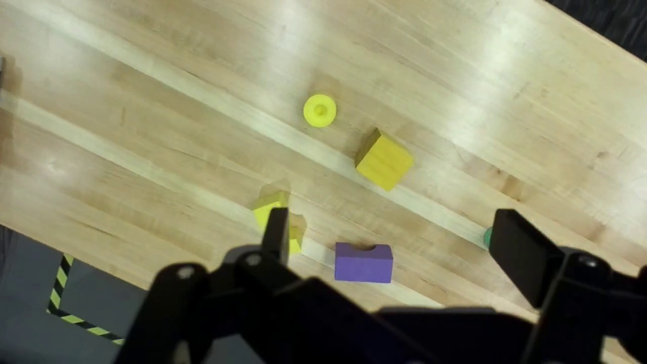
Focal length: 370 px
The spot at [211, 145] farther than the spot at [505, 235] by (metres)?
0.336
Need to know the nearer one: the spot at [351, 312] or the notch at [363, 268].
spot at [351, 312]
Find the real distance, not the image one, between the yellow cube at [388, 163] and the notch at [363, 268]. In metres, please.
0.150
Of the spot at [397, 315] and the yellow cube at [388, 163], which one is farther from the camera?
yellow cube at [388, 163]
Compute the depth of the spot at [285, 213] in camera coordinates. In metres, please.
0.149
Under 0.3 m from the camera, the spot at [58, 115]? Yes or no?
No
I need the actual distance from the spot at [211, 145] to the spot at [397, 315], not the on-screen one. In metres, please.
0.432
